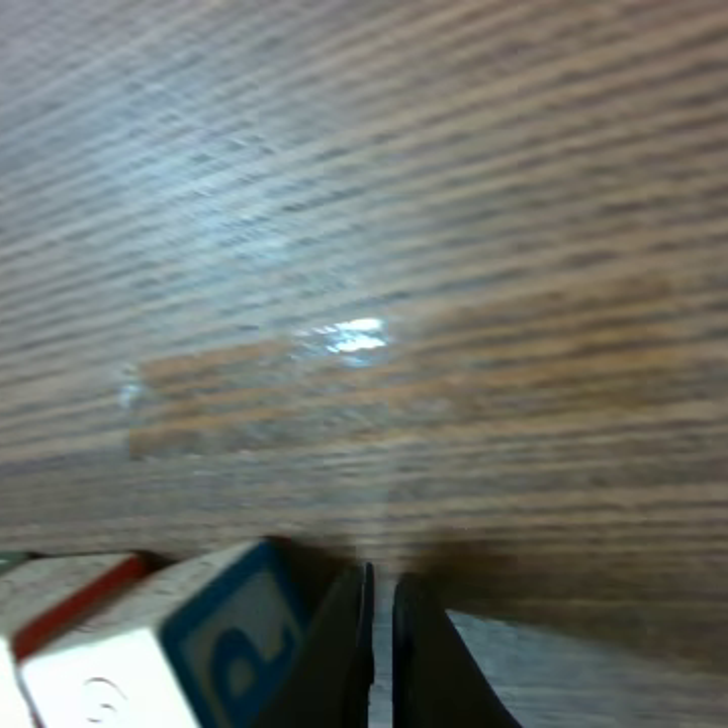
> Please state the horizontal and vertical adjustment that aligns the gripper's axis with the cube at (178, 660). Answer in centimetres. Return JSON. Positive means right and down.
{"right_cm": -2.7, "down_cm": 0.1}
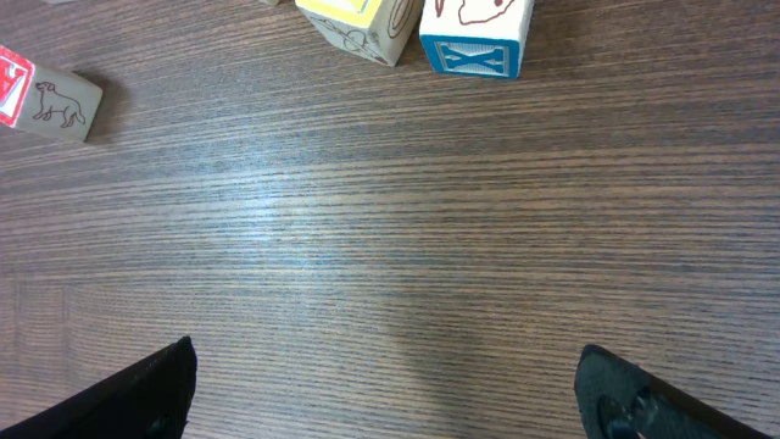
> Please state the horizontal and vertical adjustment that aligns the gripper's axis with the cube at (472, 34). Answer in centimetres. Return JSON. Positive means right and down.
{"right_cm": 2.5, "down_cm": -7.2}
